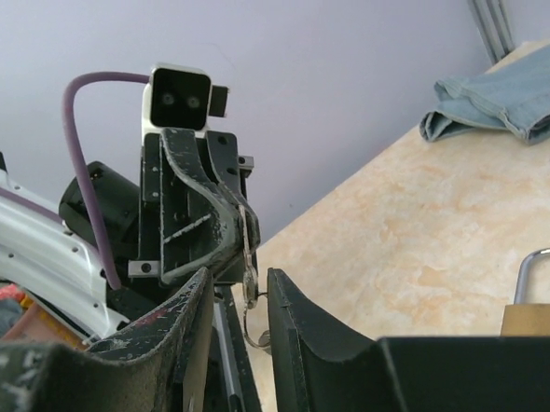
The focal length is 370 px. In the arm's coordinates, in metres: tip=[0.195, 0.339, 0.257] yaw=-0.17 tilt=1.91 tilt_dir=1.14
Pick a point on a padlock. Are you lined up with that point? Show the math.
Padlock: at (526, 319)
Where the gripper would land if lowered straight down: (250, 285)
Offset right in the picture ~ 0.124 m
Offset up in the picture ~ 0.101 m (measured parallel to the ground, though from here the point appears below the landing spot)
Picture right, in the arm's axes = (cos(yaw), sin(yaw)) = (cos(-0.17), sin(-0.17)) = (0.986, -0.169)
Picture up, in the arm's axes = (-sin(yaw), cos(yaw)) = (0.169, 0.986)
Move = offset right * picture right + offset up * picture up = 0.124 * (0.986, -0.169) + 0.101 * (0.169, 0.986) = (0.139, 0.079) m
Goal = tip + move = (0.195, 0.339) + (0.139, 0.079) = (0.334, 0.418) m
Distance to move = sqrt(0.139**2 + 0.079**2) = 0.160 m
Lined up (within 0.02 m)? 0.160 >= 0.02, so no
